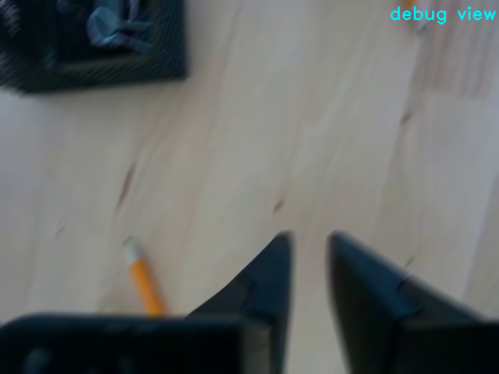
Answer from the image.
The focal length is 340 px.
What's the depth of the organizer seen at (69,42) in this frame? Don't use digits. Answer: Sixteen centimetres.
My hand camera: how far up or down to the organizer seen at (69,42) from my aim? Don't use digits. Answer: Up seven centimetres.
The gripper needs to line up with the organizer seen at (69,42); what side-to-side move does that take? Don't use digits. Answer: Left eleven centimetres.
